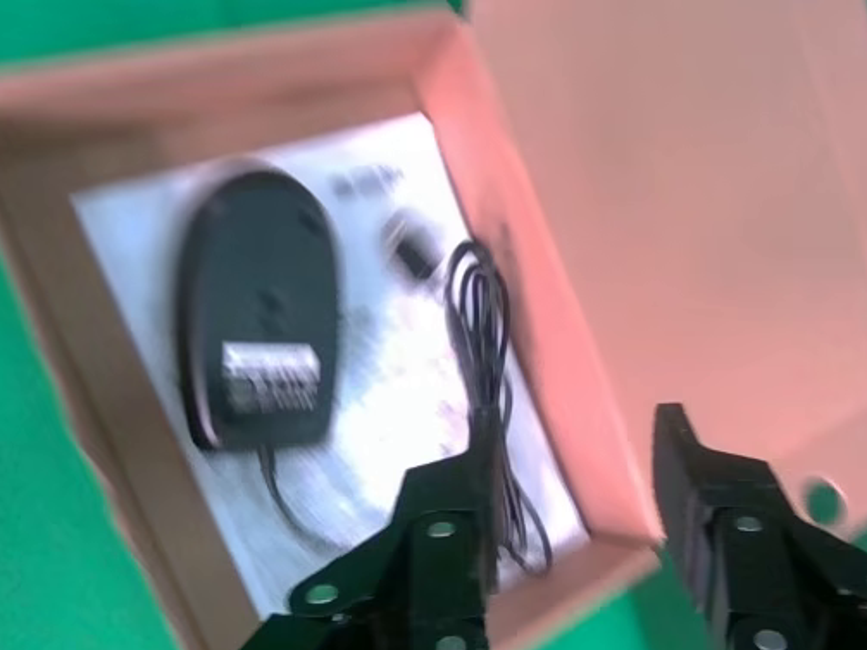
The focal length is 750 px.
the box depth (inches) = 11
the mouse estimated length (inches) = 4
